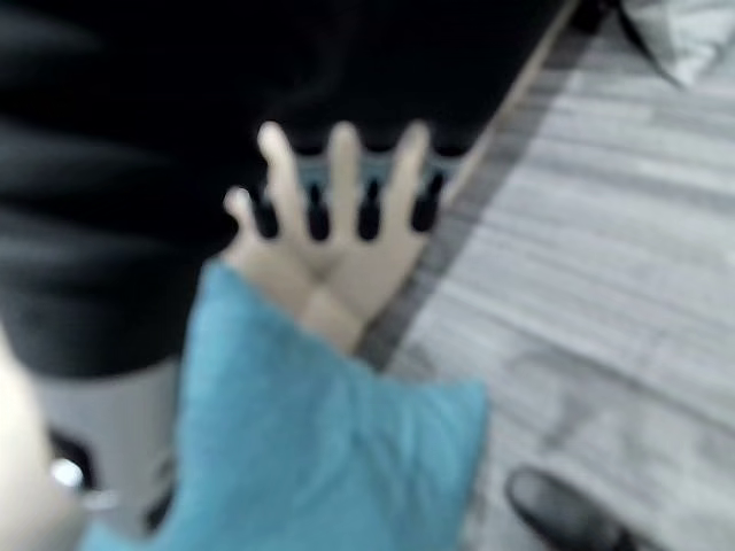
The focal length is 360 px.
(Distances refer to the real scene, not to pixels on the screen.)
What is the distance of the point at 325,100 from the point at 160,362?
0.07 metres

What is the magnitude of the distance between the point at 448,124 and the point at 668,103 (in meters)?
0.75

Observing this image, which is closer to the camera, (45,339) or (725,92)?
(45,339)

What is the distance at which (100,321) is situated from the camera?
0.236 feet

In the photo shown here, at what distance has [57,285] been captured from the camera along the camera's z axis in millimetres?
66

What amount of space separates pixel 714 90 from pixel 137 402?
862 millimetres

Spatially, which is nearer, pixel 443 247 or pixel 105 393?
pixel 105 393

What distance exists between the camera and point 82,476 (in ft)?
0.30

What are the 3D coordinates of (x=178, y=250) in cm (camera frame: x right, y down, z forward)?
(-3.3, -0.8, 7.0)

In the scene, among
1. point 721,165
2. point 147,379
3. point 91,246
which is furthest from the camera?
point 721,165

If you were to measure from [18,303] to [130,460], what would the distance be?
47mm

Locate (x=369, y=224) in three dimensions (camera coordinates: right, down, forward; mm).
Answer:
(8, -30, 160)

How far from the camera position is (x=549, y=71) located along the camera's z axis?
0.71 metres

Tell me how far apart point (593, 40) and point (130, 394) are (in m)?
0.95

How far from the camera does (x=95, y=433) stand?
85 mm

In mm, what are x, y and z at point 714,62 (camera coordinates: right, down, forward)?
(593, -375, 573)

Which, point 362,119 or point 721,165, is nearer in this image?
point 362,119

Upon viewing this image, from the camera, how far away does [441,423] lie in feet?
1.28

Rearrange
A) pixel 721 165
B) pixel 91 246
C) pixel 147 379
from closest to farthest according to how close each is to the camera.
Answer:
pixel 91 246 → pixel 147 379 → pixel 721 165

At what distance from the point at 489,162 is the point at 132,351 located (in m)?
0.71

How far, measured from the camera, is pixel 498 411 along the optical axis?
18.92 inches

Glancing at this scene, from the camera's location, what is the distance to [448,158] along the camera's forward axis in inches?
4.16

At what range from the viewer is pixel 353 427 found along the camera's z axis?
292 millimetres
